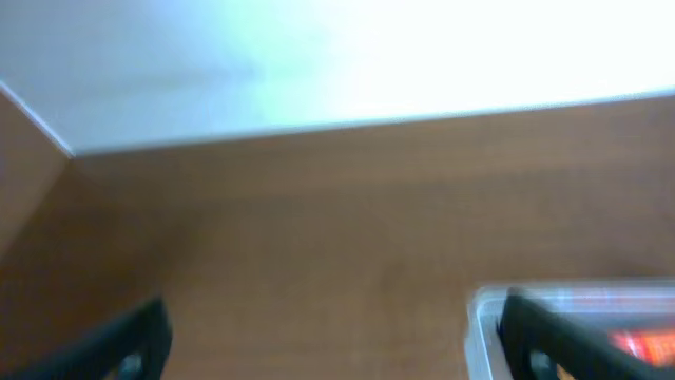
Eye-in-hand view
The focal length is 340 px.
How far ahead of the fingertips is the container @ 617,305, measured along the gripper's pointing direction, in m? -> around 0.183 m
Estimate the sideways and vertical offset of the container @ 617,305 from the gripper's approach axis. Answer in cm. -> 27.8 cm right / 17.8 cm down
